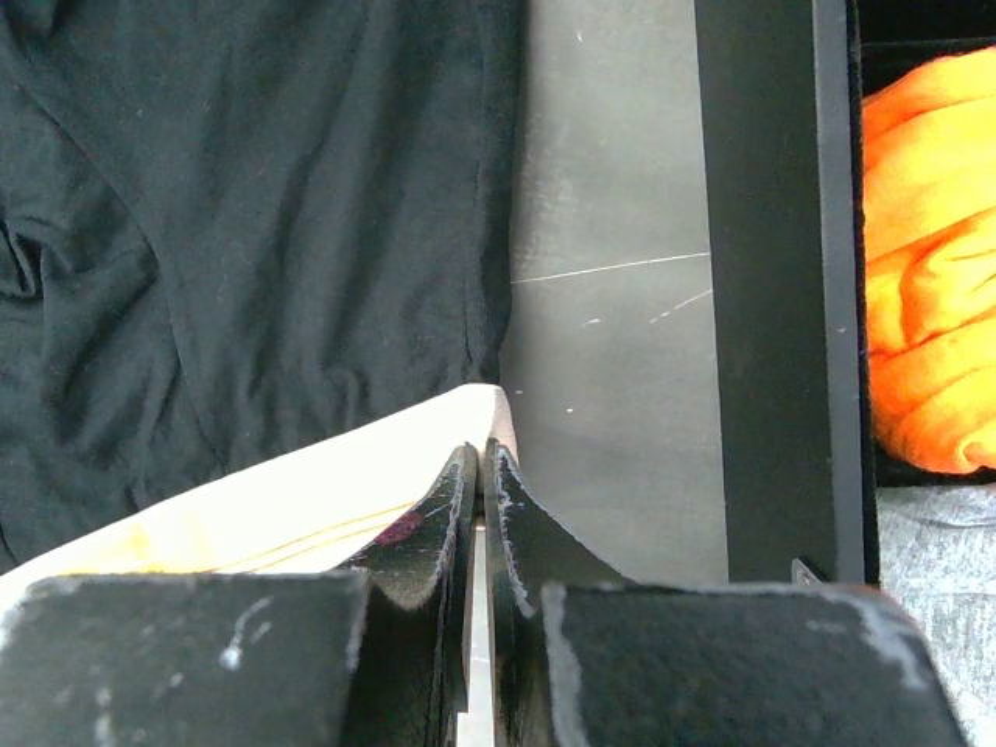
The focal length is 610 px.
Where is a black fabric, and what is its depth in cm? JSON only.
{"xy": [257, 190], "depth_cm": 18.4}
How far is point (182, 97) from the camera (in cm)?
18.2
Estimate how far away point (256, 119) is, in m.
0.181
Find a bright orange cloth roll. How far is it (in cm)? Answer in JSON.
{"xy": [931, 123], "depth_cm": 11.5}
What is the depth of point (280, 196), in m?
0.183
